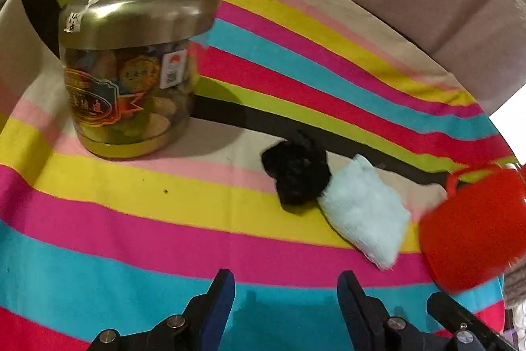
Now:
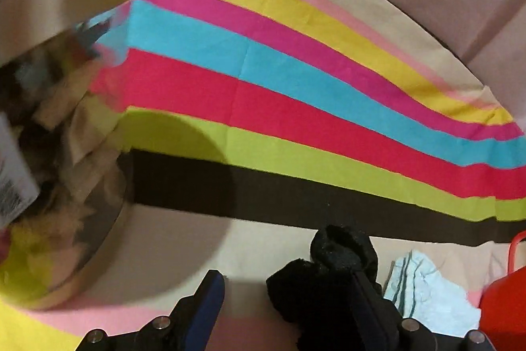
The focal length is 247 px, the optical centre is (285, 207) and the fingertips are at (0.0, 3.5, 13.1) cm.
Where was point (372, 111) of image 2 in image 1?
[342, 86]
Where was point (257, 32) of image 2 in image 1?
[261, 30]
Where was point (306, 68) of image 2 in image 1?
[295, 55]
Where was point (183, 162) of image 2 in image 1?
[217, 102]
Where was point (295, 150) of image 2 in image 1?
[283, 103]
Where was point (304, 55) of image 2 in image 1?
[293, 46]
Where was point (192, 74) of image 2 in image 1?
[219, 55]
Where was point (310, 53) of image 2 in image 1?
[298, 45]
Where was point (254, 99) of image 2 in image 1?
[258, 73]
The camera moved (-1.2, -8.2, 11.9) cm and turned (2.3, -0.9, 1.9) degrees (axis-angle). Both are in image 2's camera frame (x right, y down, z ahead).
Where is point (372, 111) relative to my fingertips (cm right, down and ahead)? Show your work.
In image 1: (342, 86)
Lens distortion: large, but it mostly cancels out here
With the camera's turn undone = (342, 86) rotated by (-2.3, 0.9, -1.9) degrees = (341, 96)
Parallax in x = 341 − 372 = -31 px
Pixels from centre = 341 − 285 = 56 px
Depth = (focal length × move right − pixels from centre × move ahead) / parallax = (247 × (-1.2) − 56 × 11.9) / (-31) = (-296.4 − 666.4) / (-31) = -962.8 / (-31) = 31.1 cm
Right of the camera ≈ 12.1 cm
Down from the camera ≈ -13.3 cm
From the fingertips = (right, down, depth) − fingertips = (12.1, -13.3, 31.1) − (0.0, 3.5, 13.1) = (12.1, -16.8, 18.0) cm
Between the fingers? no
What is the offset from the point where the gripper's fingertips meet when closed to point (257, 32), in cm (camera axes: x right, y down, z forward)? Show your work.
In image 1: (261, 30)
Lens distortion: too large to triangulate
Depth by eye ≈ 23.1 cm
Right of the camera ≈ -3.3 cm
Down from the camera ≈ -20.3 cm
From the fingertips = (right, down, depth) − fingertips = (-3.3, -20.3, 23.1) − (0.0, 3.5, 13.1) = (-3.3, -23.8, 10.0) cm
Between the fingers? no
